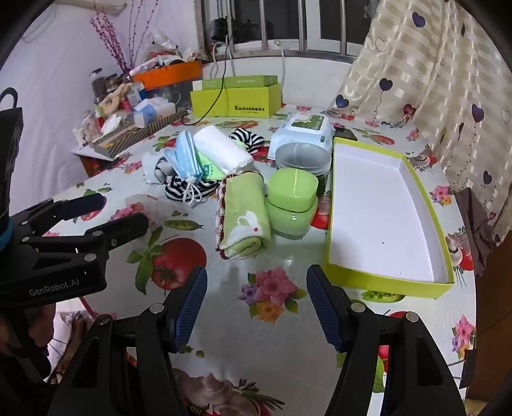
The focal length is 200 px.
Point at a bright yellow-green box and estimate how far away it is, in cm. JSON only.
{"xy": [262, 101], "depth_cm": 48.9}
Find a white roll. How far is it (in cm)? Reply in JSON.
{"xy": [212, 143], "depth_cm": 26.3}
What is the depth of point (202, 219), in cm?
24.2
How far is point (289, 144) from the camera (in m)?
0.248
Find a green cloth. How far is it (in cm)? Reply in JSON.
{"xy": [246, 227], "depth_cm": 17.3}
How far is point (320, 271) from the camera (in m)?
0.100
